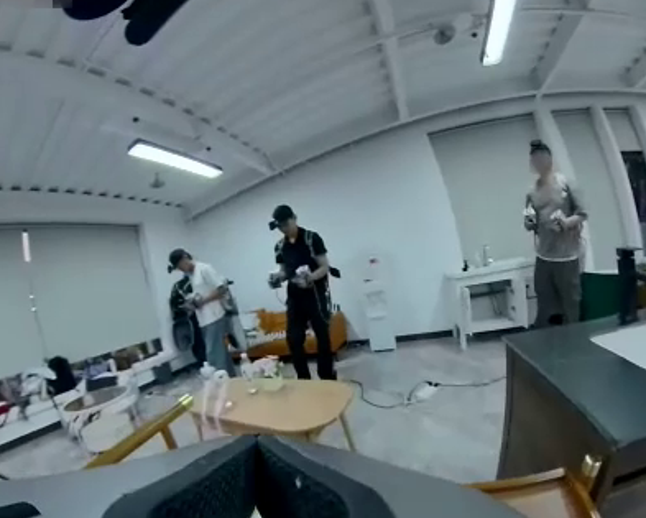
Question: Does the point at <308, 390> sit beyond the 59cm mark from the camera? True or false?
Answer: true

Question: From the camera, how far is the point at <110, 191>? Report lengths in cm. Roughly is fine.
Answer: 274

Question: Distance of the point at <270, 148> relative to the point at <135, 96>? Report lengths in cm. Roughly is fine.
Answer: 189

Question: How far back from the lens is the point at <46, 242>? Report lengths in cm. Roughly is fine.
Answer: 199

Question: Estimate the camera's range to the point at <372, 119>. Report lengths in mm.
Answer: 3105

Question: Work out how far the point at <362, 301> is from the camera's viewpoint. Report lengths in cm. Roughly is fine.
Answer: 331

